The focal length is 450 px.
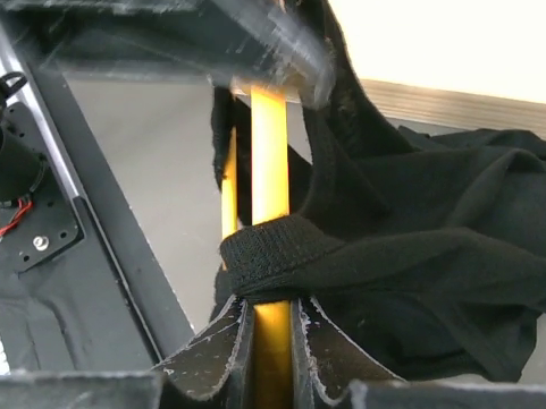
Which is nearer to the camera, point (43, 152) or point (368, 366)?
point (368, 366)

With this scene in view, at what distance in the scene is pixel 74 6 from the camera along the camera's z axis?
0.367 ft

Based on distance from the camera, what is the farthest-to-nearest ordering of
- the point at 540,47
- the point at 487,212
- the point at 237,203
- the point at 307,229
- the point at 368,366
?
the point at 540,47, the point at 487,212, the point at 237,203, the point at 307,229, the point at 368,366

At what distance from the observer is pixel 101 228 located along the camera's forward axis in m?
0.43

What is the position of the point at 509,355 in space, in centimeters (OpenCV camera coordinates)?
(15.8, 10.1, 28.5)

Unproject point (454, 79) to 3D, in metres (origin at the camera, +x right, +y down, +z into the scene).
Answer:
(0.147, -0.101, 0.358)

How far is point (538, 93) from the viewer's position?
0.34 m

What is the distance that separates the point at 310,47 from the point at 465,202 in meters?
0.21

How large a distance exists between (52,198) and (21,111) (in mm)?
133

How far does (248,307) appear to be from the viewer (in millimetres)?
113

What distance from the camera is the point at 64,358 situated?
0.37m

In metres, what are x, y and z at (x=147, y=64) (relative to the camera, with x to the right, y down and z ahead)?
(-0.035, -0.039, 0.127)

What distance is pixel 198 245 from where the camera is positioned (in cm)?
40.0

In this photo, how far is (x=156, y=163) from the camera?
1.469 ft

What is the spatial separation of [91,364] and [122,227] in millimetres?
127

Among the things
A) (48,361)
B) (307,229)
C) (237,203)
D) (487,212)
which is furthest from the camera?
(48,361)

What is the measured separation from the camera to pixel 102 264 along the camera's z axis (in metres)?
0.41

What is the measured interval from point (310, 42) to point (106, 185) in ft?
1.26

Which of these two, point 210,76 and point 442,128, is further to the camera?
point 442,128

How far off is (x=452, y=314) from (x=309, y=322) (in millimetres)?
212

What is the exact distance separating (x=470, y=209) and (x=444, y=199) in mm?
17

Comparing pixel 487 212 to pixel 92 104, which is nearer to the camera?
pixel 487 212

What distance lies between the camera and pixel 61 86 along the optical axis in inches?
20.53
